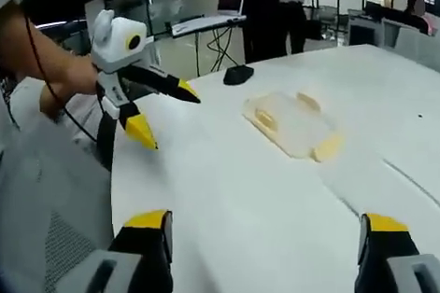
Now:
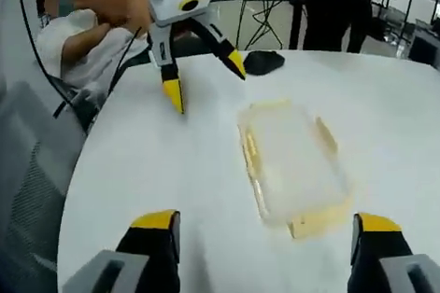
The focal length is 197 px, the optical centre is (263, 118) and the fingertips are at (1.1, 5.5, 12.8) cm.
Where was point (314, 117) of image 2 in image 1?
[294, 94]
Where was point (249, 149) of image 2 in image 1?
[264, 121]
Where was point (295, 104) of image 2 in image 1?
[277, 92]
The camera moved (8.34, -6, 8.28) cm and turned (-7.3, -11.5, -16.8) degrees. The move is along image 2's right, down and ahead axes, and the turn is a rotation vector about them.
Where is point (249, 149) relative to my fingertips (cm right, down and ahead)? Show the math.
In image 1: (264, 121)
Lens distortion: small
Corrected for the turn = (264, 121) rotated by (7.3, 11.5, 16.8) degrees = (307, 102)
Shift in x = 307 - 249 = 58 px
Pixels from centre = 307 - 263 = 44 px
Depth = (focal length · move right - pixels from centre · move ahead) / shift = (197 · 8.34 - 44 · 8.28) / 58 = (1642.98 - 364.32) / 58 = 1278.66 / 58 = 22.0 cm
Right of the camera = (x - centre x) · depth / focal length = (249 - 263) · 22.0 / 197 = -1.6 cm
Down from the camera = (y - centre y) · depth / focal length = (149 - 118) · 22.0 / 197 = 3.5 cm
Offset = (right, down, depth) - fingertips = (-1.6, 3.5, 22.0) - (1.1, 5.5, 12.8) = (-2.7, -2.0, 9.2) cm
Would the fingertips close on that exact spot? no
